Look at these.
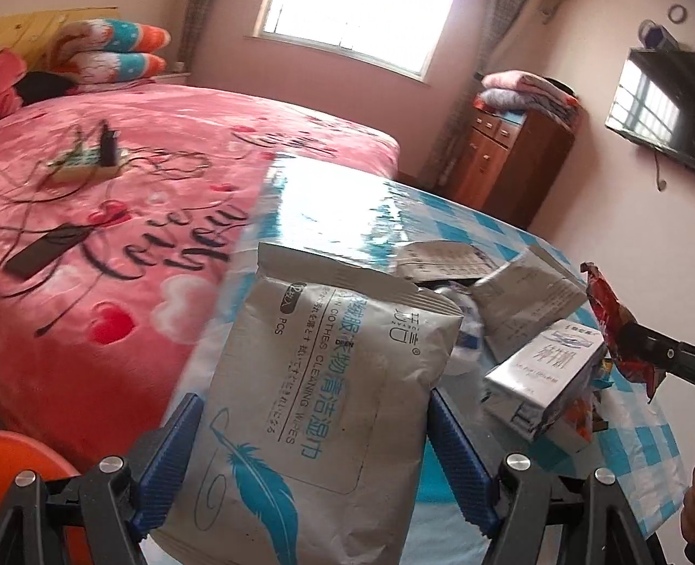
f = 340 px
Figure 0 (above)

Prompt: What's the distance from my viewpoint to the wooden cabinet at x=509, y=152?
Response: 1430 millimeters

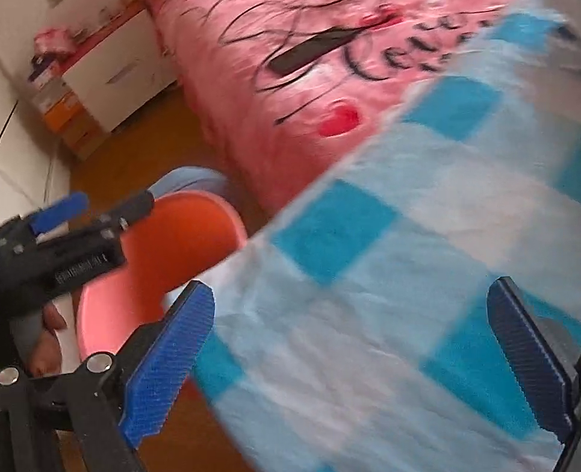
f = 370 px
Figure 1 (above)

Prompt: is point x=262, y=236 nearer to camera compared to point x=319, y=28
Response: yes

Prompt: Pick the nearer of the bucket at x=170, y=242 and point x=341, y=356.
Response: point x=341, y=356

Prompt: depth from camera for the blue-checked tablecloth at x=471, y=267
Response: 154 millimeters

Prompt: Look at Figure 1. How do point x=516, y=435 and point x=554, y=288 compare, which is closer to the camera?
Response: point x=516, y=435

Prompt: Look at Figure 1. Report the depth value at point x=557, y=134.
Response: 165 millimeters

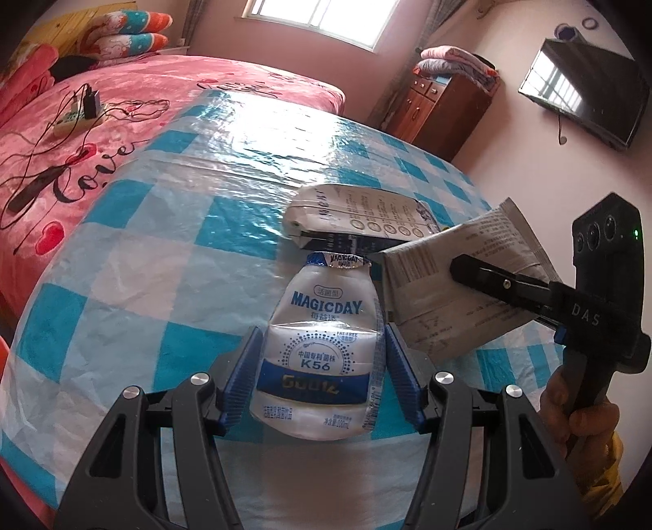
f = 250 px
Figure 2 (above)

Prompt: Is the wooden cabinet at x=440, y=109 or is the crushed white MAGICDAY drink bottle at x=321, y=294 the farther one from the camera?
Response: the wooden cabinet

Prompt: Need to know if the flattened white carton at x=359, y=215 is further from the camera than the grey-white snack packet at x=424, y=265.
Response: yes

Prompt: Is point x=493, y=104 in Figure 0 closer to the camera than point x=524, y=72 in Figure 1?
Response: no

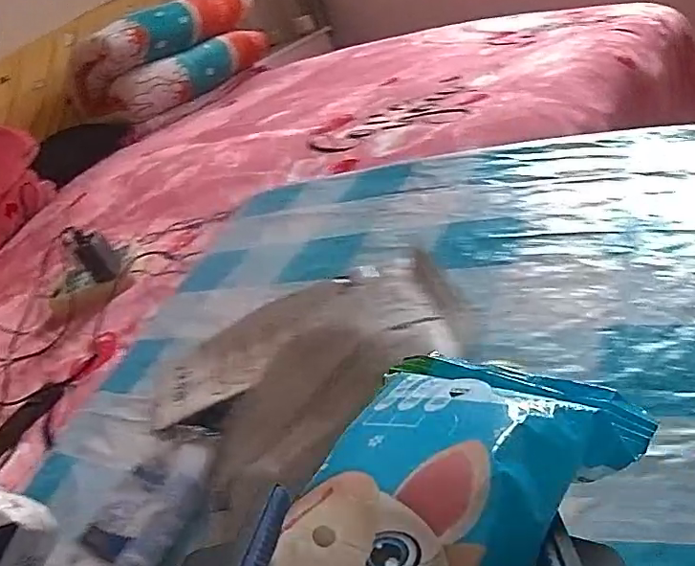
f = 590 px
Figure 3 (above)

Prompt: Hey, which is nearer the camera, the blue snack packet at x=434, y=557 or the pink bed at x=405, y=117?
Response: the blue snack packet

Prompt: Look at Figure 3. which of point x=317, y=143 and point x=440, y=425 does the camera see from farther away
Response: point x=317, y=143

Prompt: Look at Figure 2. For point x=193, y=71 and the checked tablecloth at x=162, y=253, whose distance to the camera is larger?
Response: point x=193, y=71

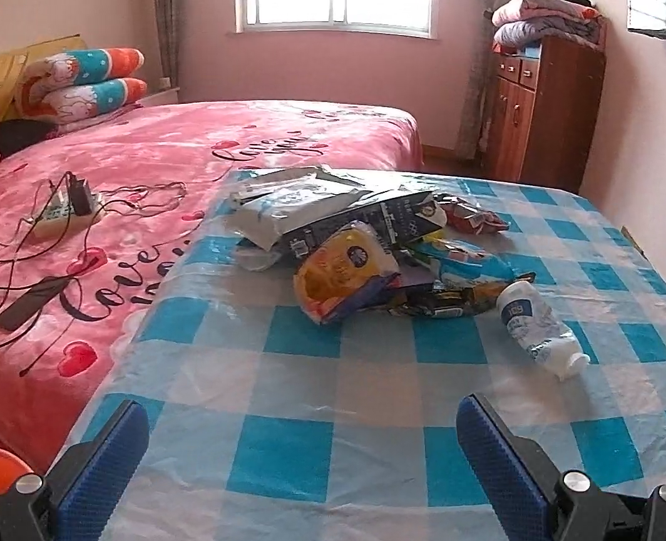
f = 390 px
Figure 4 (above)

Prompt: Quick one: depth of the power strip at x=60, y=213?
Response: 659 millimeters

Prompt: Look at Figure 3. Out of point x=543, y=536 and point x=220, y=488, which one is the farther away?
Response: point x=220, y=488

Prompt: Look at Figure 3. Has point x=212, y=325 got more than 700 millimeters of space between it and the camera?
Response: no

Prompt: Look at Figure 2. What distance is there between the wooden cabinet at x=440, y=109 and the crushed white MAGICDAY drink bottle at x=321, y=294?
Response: 1596 millimeters

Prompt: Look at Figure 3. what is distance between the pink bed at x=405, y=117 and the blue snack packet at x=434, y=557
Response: 907 millimeters

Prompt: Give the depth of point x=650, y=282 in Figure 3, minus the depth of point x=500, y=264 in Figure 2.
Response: 130 millimeters

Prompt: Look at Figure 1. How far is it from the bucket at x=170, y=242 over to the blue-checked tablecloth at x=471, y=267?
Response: 348 millimeters

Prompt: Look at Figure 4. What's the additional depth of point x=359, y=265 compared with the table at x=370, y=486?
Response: 102 millimeters

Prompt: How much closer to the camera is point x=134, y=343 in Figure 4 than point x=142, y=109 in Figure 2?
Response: 151 millimeters

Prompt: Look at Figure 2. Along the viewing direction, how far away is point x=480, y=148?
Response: 1121 millimeters

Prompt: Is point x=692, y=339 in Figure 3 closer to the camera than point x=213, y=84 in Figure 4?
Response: yes

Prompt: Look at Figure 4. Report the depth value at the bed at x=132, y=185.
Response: 823 millimeters

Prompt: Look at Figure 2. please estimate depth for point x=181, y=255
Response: 141 millimeters

